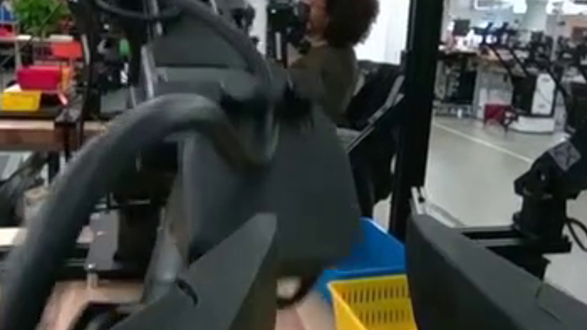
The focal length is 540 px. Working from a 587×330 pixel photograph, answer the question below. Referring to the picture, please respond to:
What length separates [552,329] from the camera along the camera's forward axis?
0.204 feet

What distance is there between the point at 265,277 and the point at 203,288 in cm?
1.4

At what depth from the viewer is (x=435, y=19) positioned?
0.702 meters

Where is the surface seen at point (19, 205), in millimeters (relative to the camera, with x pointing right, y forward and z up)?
(-1021, 2032, -149)

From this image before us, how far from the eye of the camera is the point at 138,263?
0.676 m

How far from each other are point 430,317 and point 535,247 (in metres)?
0.831

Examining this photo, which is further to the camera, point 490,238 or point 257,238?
point 490,238

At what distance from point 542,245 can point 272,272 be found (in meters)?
0.854

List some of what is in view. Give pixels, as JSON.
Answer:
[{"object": "person", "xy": [327, 39]}]

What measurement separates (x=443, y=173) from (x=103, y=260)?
3.648 m

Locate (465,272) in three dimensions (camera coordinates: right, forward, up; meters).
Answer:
(0.025, 0.078, -0.015)

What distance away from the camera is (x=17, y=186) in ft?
6.650

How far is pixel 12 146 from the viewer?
1561mm

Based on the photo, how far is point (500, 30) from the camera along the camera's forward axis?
5107 mm

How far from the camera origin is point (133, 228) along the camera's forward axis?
68.7 centimetres

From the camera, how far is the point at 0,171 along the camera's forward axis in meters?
1.784
